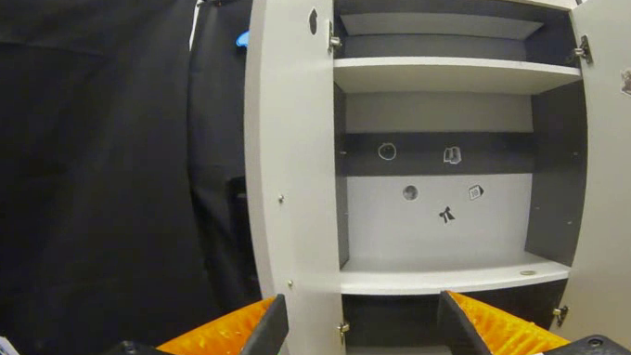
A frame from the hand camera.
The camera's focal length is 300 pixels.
Input: how far away is the spot at (x=193, y=84) from the camera in this shot
In centimeters, please. Digits only.
Output: 92.1
Input: Does the gap between the lens and the open shoe cabinet at pixel (x=444, y=111) exceed 110 centimeters? Yes or no?
Output: No
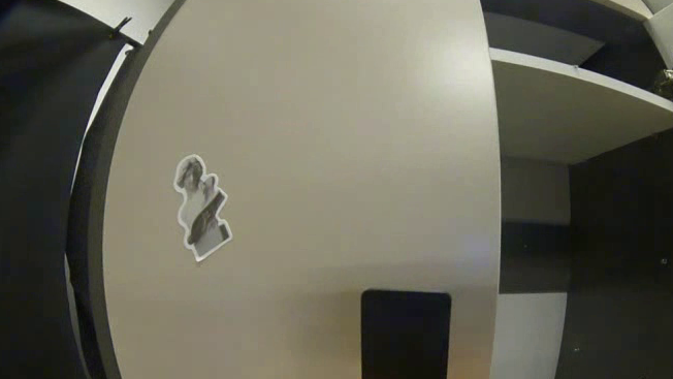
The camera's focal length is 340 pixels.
Input: how far away is the spot at (x=403, y=22) from the camera in this shot
In centimeters, please. Digits only.
Output: 20.3
Input: Does the gap between the lens and the shelf at pixel (x=572, y=99) exceed 10 centimeters? Yes or no?
Output: Yes
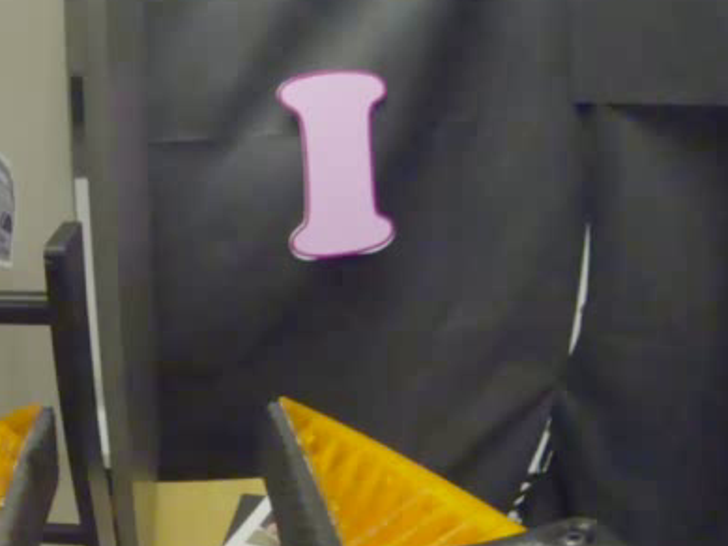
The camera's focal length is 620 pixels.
Input: how far away is the spot at (x=203, y=236) from the camera in this shot
In centimeters, please. Digits only.
Output: 84.3
Input: Does the gap between the lens and the spot at (x=422, y=526) exceed 20 centimeters? Yes or no?
Output: No
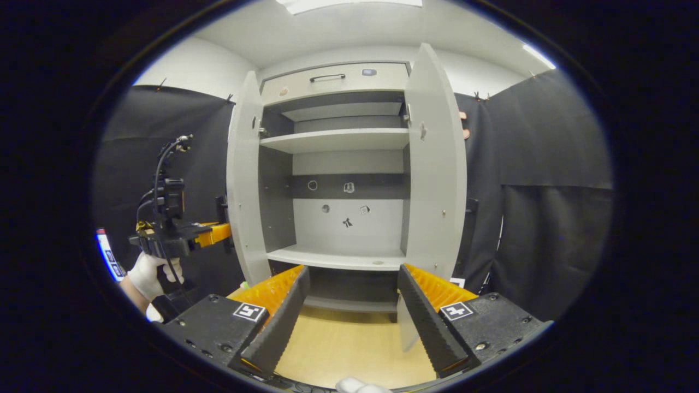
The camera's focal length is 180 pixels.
Input: how far away is the spot at (x=342, y=210) from the camera in this shot
In centimeters, please. Digits only.
Output: 79.4
Input: Does the gap between the lens and the spot at (x=229, y=103) exceed 50 centimeters? Yes or no?
Output: Yes
